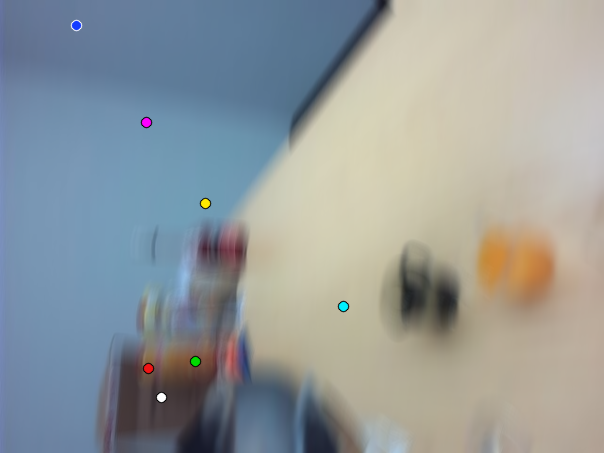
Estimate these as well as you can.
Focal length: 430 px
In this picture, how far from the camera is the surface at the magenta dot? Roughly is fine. around 2.6 m
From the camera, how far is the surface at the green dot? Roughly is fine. around 1.2 m
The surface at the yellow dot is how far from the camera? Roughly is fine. around 2.5 m
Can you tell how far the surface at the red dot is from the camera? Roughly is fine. around 1.1 m
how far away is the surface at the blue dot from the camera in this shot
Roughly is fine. around 2.1 m
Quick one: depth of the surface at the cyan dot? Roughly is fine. around 0.7 m
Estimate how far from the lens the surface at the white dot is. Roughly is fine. around 1.2 m
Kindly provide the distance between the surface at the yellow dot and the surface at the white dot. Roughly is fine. around 1.5 m
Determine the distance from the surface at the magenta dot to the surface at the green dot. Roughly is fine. around 1.8 m
